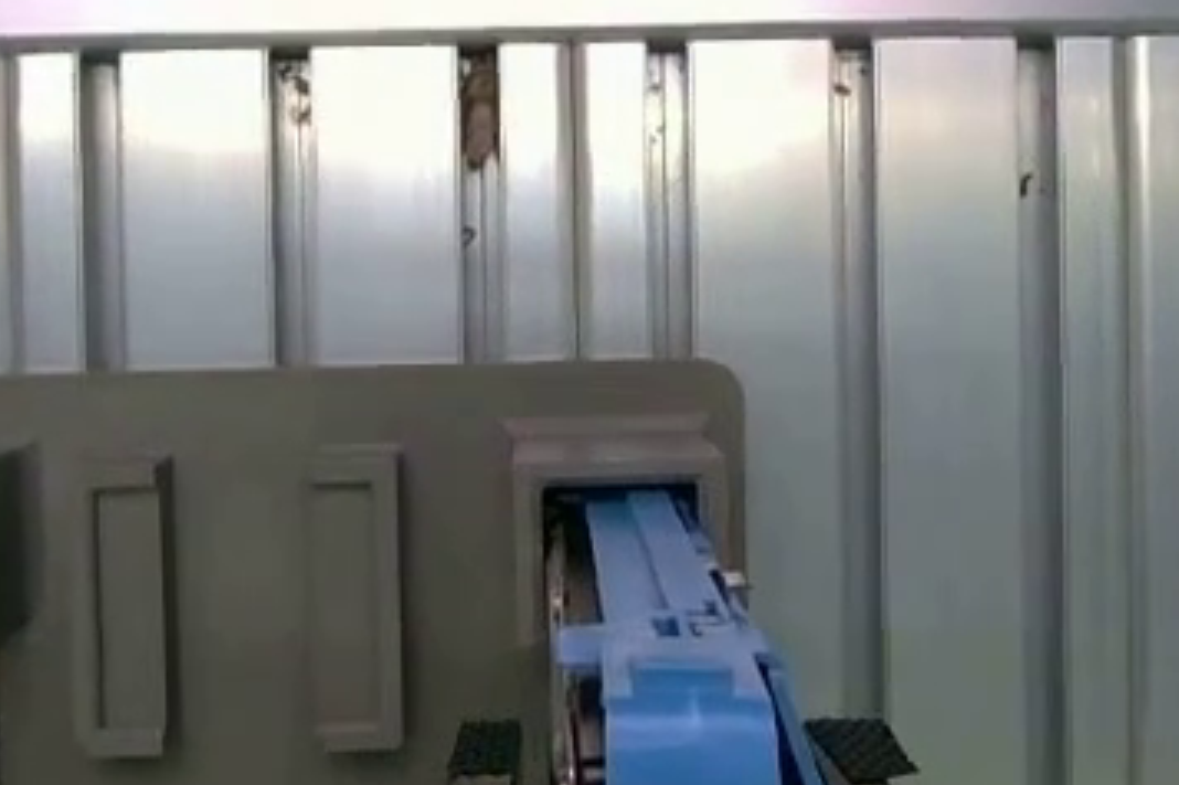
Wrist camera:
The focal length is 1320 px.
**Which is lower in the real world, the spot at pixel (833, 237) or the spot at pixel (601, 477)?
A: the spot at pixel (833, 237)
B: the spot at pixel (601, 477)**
A: the spot at pixel (833, 237)

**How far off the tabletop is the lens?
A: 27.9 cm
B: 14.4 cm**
A: 27.9 cm

